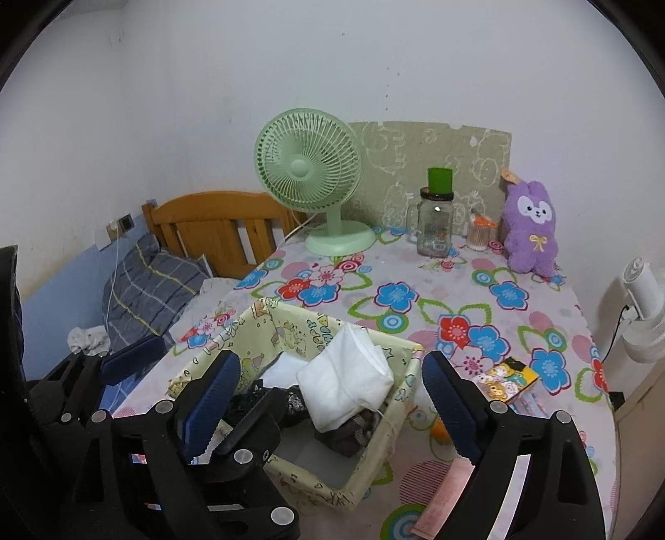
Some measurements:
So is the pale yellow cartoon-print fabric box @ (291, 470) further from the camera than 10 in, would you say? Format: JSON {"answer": false}
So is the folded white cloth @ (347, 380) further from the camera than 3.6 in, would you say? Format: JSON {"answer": true}
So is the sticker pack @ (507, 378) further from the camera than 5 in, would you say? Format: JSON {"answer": true}
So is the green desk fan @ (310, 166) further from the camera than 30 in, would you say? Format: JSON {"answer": false}
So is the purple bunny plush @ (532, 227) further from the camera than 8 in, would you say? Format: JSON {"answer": true}
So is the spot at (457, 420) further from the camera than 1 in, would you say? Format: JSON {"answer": true}
